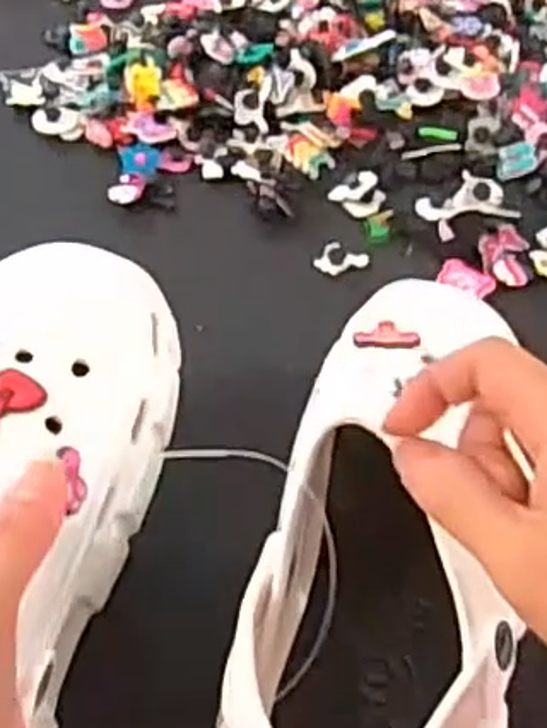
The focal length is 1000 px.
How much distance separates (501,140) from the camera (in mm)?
628

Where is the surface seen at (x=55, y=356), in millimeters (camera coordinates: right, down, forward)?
(-82, -3, 380)

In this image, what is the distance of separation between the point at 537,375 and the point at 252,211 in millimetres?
328

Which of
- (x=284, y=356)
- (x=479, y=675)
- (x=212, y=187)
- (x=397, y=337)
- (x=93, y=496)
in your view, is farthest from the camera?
(x=212, y=187)

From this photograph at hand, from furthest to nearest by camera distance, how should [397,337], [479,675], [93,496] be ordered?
[397,337]
[93,496]
[479,675]

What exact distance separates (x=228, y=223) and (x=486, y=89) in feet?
0.66

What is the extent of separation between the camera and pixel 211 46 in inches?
25.59

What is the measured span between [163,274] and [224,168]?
96 mm

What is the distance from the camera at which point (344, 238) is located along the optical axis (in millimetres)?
580

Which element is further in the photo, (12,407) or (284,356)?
(284,356)

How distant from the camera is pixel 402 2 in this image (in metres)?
0.69

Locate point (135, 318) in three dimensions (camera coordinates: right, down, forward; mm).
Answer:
(-55, -19, 404)

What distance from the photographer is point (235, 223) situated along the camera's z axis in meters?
0.58

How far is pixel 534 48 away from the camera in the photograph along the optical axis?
2.262 ft

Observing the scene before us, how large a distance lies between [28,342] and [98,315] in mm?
31

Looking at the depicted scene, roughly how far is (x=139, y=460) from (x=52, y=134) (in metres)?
0.30

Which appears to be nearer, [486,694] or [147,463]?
[486,694]

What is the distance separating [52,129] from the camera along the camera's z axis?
2.065 feet

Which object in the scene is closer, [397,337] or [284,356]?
[397,337]

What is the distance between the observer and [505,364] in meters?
0.29

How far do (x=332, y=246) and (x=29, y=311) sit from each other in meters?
0.23

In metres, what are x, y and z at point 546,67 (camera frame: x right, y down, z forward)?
(0.186, -0.202, 0.658)

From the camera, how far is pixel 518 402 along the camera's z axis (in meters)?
0.29
